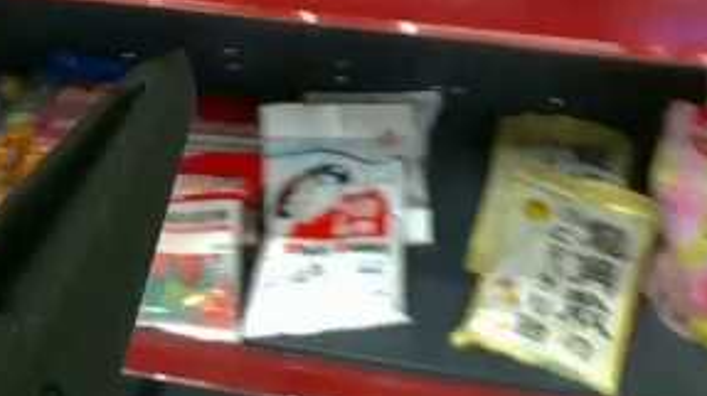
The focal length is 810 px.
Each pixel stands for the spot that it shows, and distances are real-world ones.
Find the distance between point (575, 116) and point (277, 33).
Roughly 31.1 centimetres in a straight line.

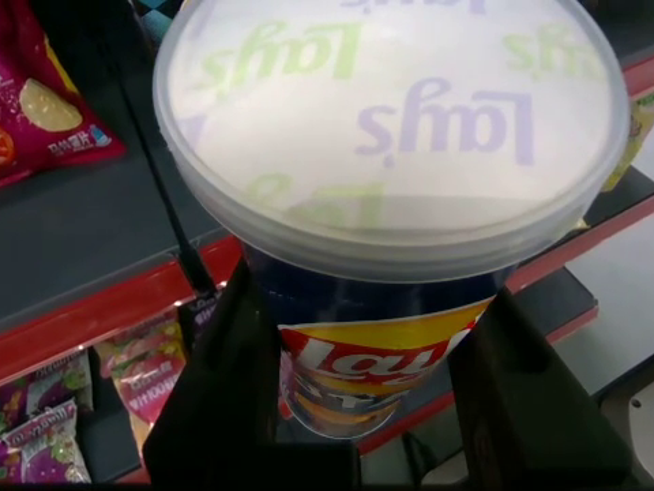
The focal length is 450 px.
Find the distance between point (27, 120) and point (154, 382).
Roughly 43.2 centimetres in a straight line.

